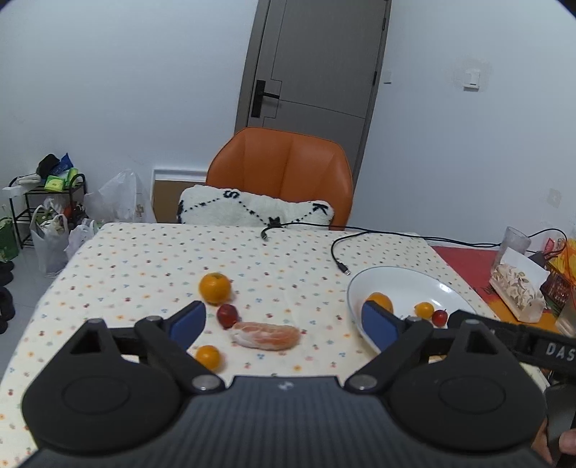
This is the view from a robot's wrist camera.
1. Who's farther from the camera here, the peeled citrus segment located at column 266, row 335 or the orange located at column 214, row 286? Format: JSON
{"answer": "orange"}
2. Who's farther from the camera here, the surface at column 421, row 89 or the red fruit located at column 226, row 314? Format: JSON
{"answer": "surface at column 421, row 89"}
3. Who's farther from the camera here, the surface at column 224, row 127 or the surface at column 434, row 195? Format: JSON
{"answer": "surface at column 224, row 127"}
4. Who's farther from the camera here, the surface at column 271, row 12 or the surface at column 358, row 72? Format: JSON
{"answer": "surface at column 358, row 72"}
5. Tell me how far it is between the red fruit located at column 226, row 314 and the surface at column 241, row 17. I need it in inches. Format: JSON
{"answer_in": 65.4}
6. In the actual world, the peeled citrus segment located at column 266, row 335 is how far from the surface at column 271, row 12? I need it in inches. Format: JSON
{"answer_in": 67.4}
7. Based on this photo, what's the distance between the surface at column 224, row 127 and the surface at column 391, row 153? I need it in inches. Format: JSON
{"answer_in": 39.6}
